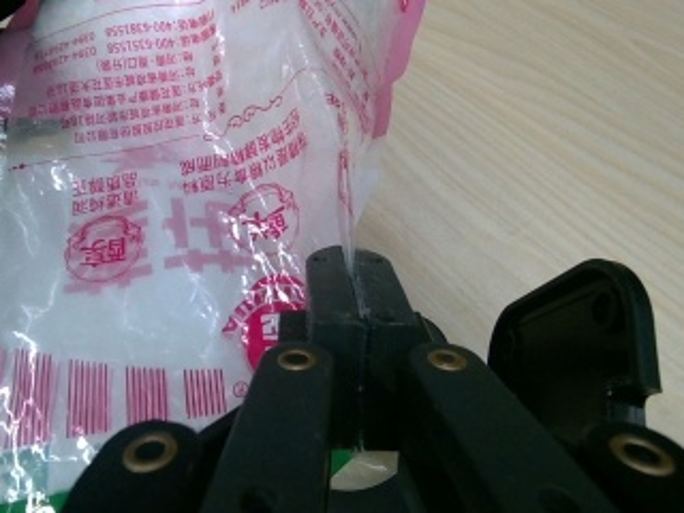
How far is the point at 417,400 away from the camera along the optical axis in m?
0.070

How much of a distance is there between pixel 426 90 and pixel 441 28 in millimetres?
56

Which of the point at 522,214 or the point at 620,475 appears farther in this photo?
the point at 522,214

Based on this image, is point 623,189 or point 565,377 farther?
point 623,189

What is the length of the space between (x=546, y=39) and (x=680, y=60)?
0.265 ft

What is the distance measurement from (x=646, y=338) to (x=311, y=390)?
6.9 centimetres

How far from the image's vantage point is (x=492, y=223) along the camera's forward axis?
280 mm

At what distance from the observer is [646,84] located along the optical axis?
0.307 meters

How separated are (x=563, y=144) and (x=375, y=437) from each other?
10.60 inches

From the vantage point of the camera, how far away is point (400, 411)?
7.8 centimetres

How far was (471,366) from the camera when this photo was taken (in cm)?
7.1

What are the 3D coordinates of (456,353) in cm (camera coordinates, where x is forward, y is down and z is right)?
(7.5, 1.5, 1.8)

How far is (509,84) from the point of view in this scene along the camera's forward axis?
315mm

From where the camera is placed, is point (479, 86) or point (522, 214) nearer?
point (522, 214)

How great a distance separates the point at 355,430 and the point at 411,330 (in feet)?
0.066

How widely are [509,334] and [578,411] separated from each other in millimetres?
64

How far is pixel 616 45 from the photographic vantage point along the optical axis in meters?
0.320

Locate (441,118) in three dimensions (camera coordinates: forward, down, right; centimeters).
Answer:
(30.8, -9.0, 6.4)

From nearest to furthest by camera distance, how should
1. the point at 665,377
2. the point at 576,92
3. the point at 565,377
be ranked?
the point at 565,377 < the point at 665,377 < the point at 576,92

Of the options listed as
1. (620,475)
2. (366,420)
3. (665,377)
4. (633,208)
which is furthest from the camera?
(633,208)

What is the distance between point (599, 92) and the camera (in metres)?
0.307

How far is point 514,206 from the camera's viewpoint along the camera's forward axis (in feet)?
0.927

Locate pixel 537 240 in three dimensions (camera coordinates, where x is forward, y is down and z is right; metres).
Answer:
(0.274, -0.009, 0.110)
